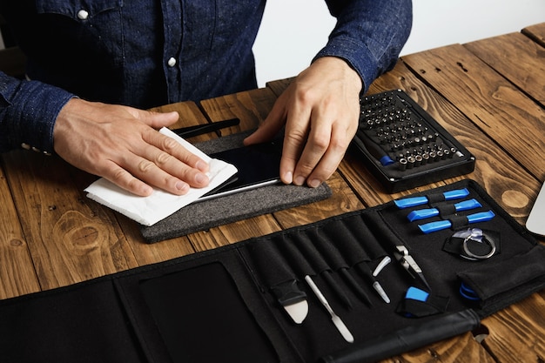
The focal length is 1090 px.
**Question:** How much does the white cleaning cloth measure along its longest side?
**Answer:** 0.18 m

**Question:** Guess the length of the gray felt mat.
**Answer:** 0.23 m

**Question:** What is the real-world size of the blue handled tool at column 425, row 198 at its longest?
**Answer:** 0.09 m

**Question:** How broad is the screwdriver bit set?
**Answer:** 0.11 m

